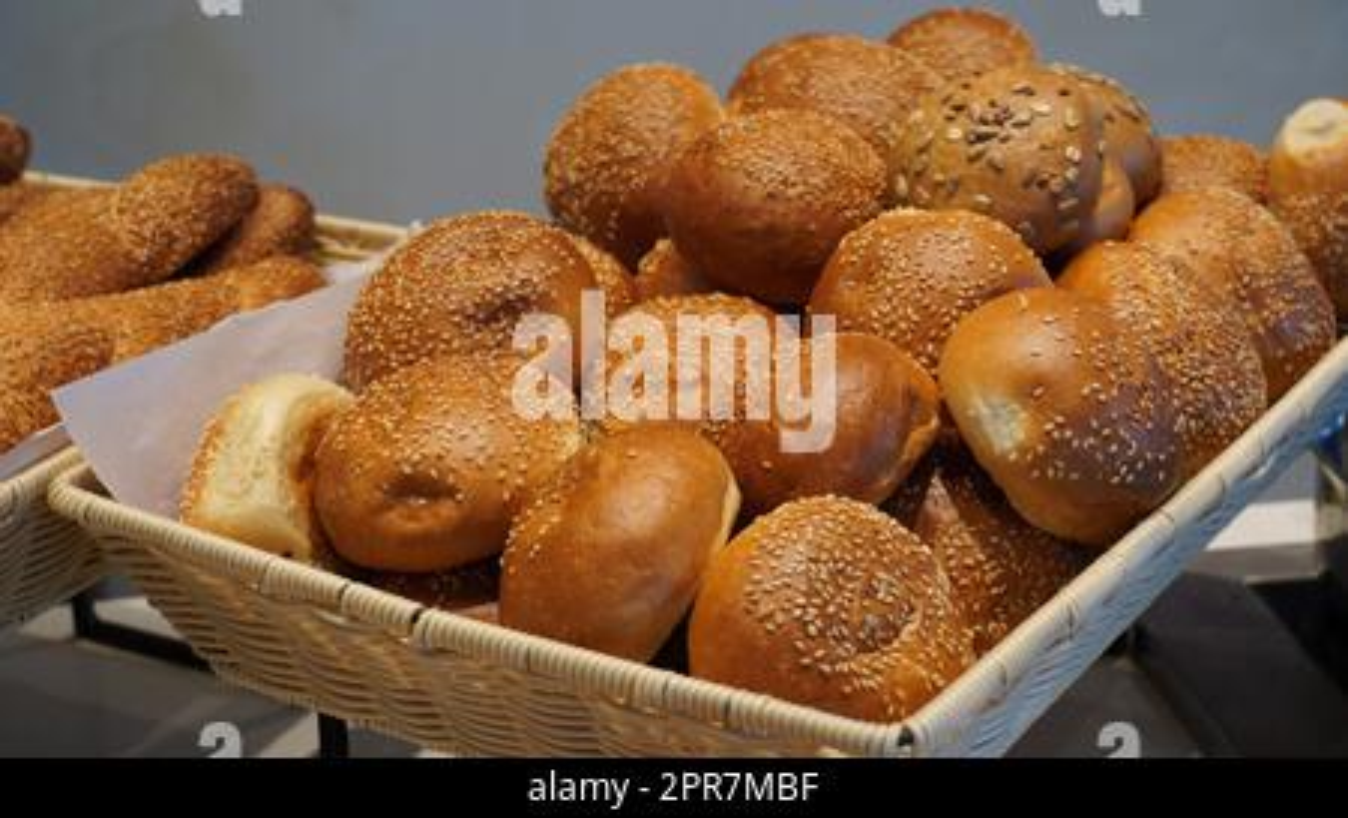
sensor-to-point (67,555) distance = 106.4 cm
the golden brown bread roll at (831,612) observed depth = 84.0 cm
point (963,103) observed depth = 103.0 cm
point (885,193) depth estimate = 104.1 cm
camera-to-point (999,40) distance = 120.7 cm
